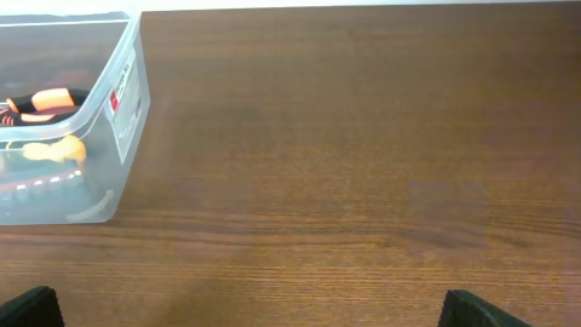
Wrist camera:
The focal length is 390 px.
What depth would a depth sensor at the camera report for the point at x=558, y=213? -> 0.309 metres
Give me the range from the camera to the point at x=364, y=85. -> 0.433 metres
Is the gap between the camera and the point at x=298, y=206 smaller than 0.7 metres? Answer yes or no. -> yes
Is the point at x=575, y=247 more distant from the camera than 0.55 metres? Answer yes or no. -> no
